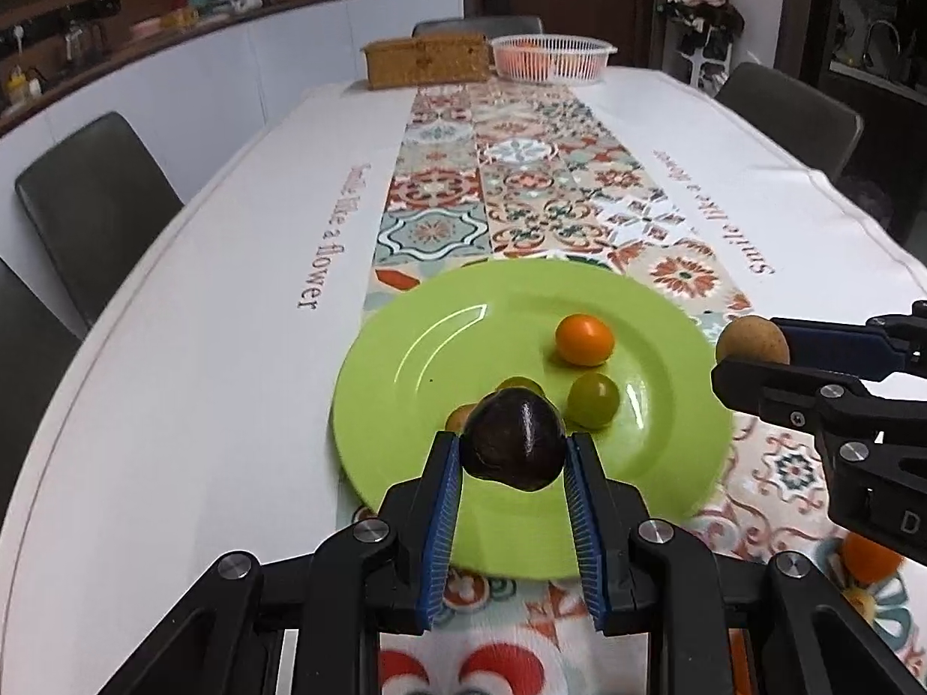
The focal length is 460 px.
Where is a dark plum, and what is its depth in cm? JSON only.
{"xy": [513, 441], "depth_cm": 11.3}
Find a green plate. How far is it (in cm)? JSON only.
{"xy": [397, 387], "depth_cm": 25.2}
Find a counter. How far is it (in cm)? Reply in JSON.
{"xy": [181, 344], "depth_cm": 29.5}
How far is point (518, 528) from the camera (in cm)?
19.0
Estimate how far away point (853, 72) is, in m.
1.433
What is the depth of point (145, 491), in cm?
20.2
